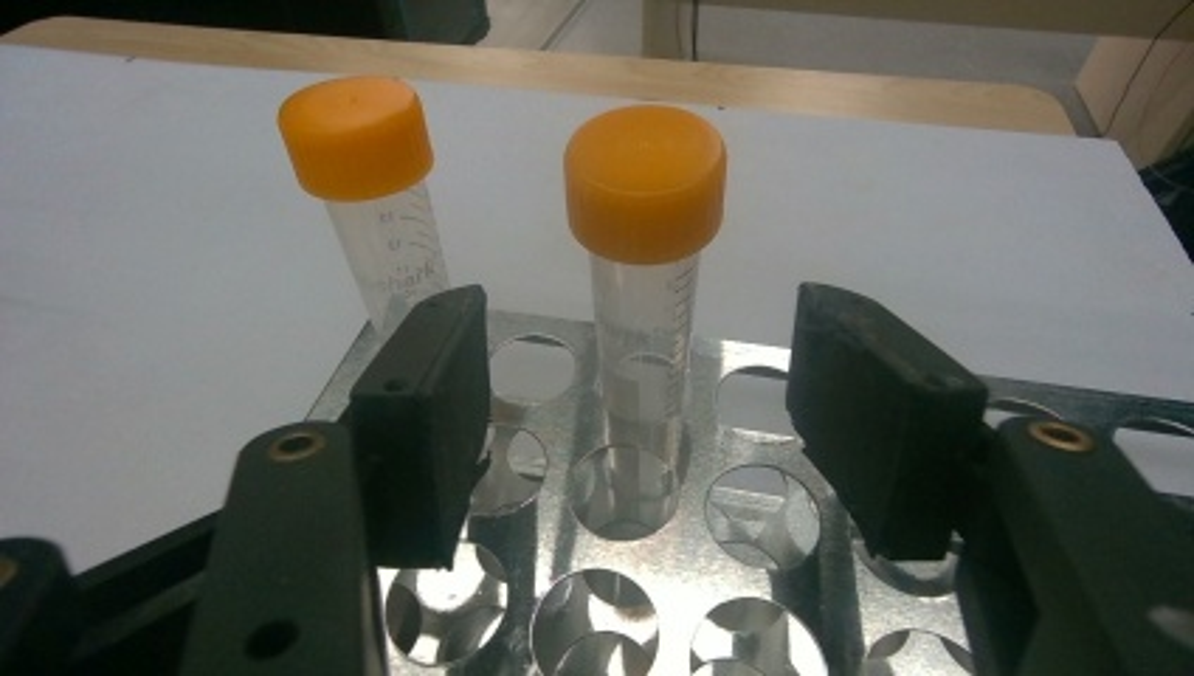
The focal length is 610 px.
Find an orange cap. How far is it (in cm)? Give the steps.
Pixel: (350, 119)
Edge pixels: (292, 154), (423, 121)
Apparent size = √((423 - 292)² + (154 - 121)²) = 135 px
True size ≈ 1.9 cm
Distance from the camera = focal length · true size / apparent size = 610 · 1.9 / 135 = 8.6 cm
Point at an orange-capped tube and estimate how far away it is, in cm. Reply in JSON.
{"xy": [643, 156], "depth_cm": 7.6}
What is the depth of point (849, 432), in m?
0.084
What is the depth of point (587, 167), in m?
0.076
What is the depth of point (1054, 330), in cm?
22.3
